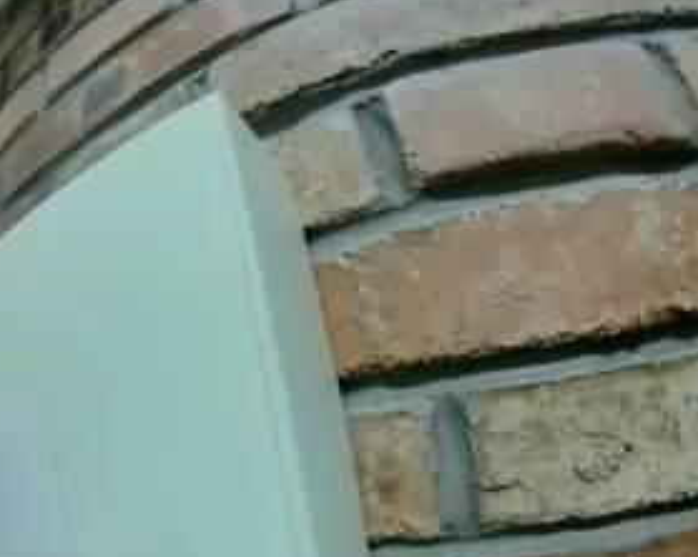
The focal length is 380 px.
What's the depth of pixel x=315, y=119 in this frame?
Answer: Around 160 mm.
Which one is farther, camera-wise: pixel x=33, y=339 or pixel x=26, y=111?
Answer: That would be pixel x=26, y=111.
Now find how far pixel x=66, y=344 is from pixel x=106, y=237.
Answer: Around 32 mm, point to point.
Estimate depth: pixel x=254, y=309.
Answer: Its depth is about 77 mm.
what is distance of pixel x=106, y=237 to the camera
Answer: About 90 mm from the camera.
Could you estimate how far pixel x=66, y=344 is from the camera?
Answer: 83 mm, roughly.
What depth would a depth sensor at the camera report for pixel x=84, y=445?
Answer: Maybe 75 mm.
